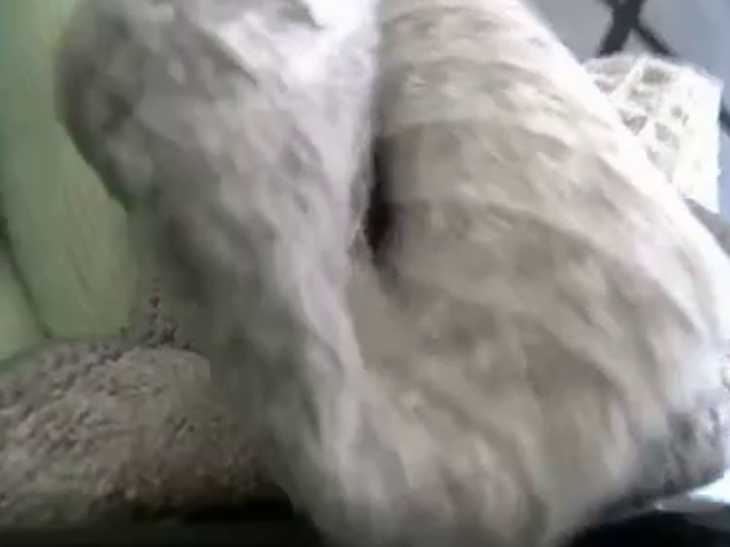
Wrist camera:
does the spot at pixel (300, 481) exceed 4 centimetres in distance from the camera yes
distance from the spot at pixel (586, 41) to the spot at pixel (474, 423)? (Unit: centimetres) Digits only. 184.0
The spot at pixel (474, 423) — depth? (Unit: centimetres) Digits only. 6.0
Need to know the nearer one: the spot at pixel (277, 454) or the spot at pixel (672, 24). spot at pixel (277, 454)
